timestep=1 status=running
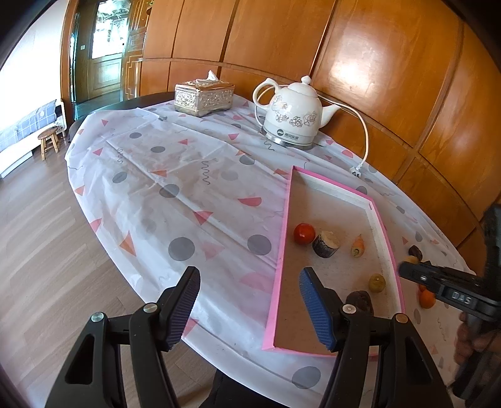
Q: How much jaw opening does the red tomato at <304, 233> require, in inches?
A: 1.2 inches
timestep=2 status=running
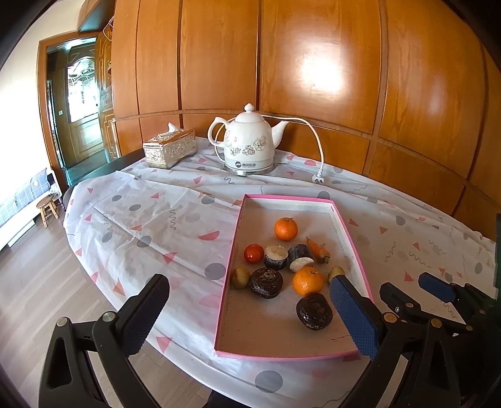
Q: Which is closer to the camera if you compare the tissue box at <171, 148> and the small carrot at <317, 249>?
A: The small carrot
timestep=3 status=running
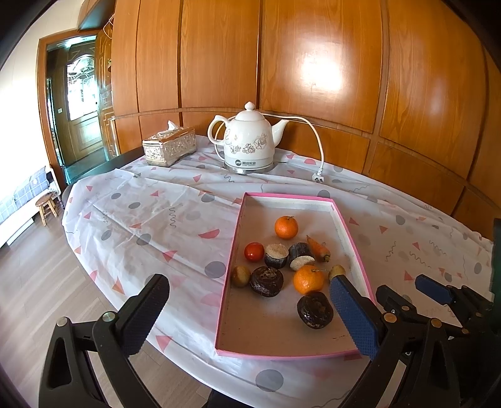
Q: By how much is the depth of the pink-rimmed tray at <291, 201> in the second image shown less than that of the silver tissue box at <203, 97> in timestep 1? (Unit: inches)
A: 3.2 inches
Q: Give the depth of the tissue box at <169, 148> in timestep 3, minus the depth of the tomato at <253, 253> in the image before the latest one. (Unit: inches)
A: 11.5 inches
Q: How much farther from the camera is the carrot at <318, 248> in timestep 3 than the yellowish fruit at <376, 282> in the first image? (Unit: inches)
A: 2.8 inches
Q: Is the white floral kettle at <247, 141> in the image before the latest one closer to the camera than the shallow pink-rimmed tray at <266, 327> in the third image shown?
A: No
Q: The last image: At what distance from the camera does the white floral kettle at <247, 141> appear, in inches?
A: 18.9 inches
